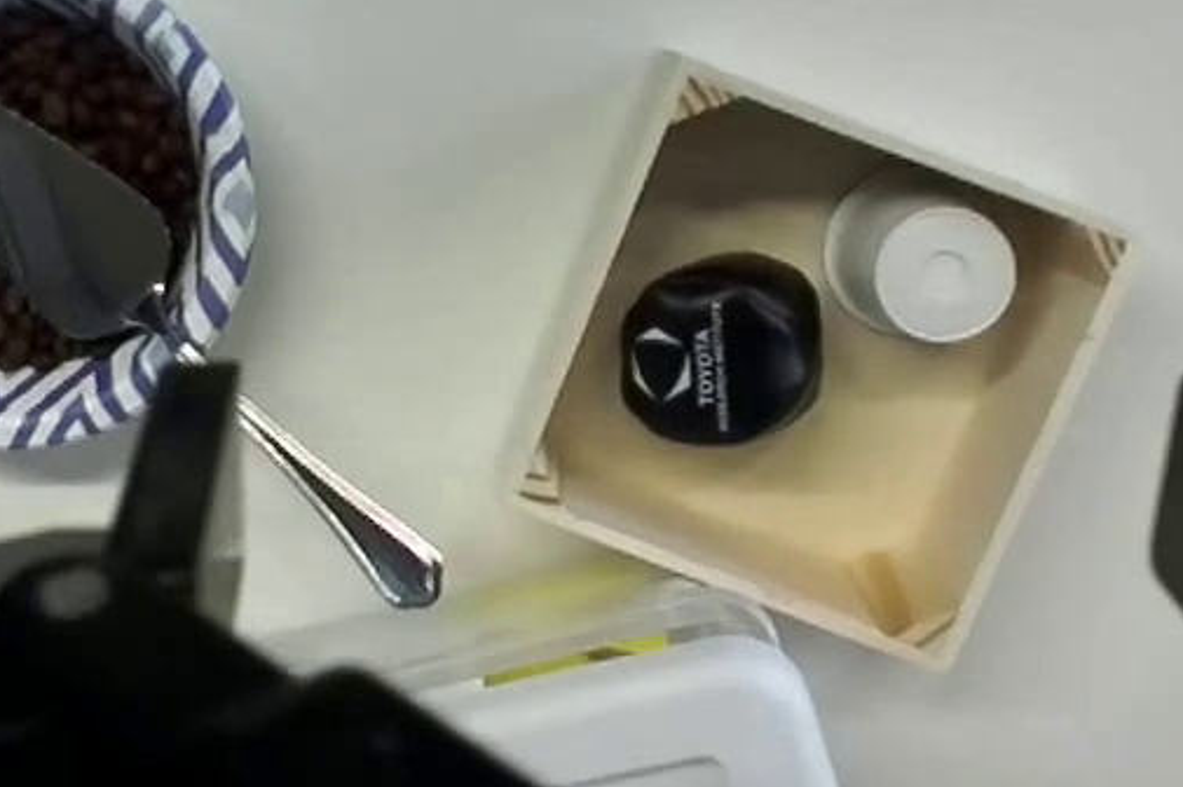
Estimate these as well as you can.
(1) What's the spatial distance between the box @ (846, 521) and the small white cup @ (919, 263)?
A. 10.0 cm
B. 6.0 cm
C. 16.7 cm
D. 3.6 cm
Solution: A
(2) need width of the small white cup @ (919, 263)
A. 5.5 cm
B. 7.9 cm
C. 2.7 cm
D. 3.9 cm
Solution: A
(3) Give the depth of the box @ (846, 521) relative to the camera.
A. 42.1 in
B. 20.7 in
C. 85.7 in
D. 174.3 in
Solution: B
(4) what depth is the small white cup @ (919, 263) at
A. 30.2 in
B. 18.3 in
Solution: B
